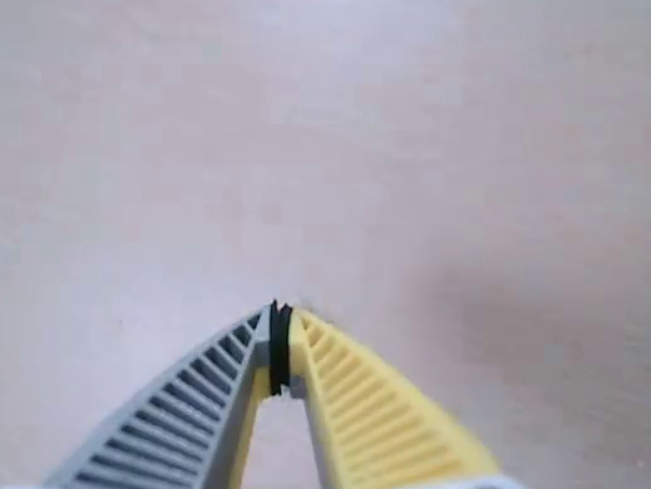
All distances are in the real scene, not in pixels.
What is the distance between pixel [476, 13] and pixel [57, 354], measured point to point? Answer in a sentence. -> It comes to 17.8 cm.
What is the distance between pixel [519, 129] and pixel [92, 304], measured point to point? Answer in a sentence. -> It comes to 15.0 cm.
What is the distance between pixel [63, 278] and pixel [183, 176], measured point to point? Answer in a sentence. -> It comes to 5.6 cm.
So how far away from us is pixel [476, 13] in this picture? Answer in a sentence. -> It's roughly 17.7 cm from the lens.
Depth of pixel [57, 354] minus depth of pixel [519, 129]? Tell me briefly. -> Looks like 2.6 cm.
How far is pixel [63, 278] from me, looking through this camera? Answer in a sentence. -> The depth is 19.8 cm.
